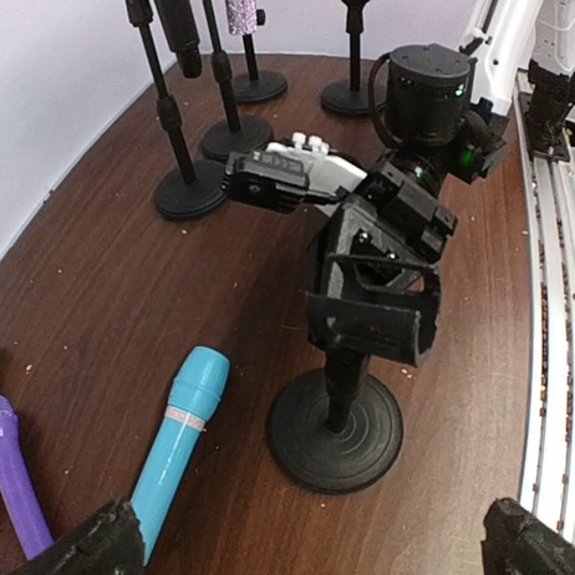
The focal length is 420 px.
[INFO] jaw alignment to the black mic at pixel x=177, y=18: 128 mm left, 208 mm up
[INFO] the teal microphone at pixel x=199, y=385 side relative to gripper (left/right): left
[INFO] measured depth of the black mic at pixel x=177, y=18: 316 mm
[INFO] the teal microphone at pixel x=199, y=385 offset from the fingertips along pointing direction: 225 mm
